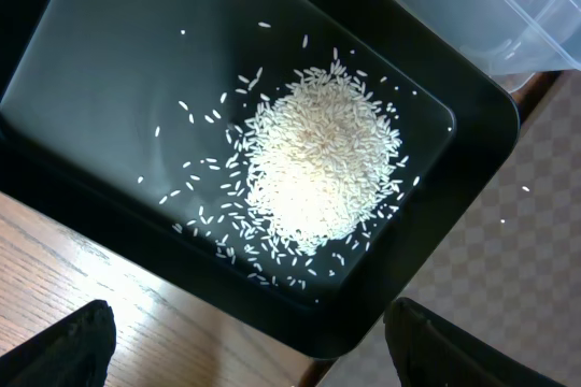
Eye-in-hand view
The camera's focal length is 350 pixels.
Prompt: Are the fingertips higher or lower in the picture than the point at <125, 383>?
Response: In the picture, the fingertips appear higher than the point at <125, 383>.

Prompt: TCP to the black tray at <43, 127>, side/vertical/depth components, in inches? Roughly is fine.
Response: Left 5 inches, up 1 inch and forward 5 inches.

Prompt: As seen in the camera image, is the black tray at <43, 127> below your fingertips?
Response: No.

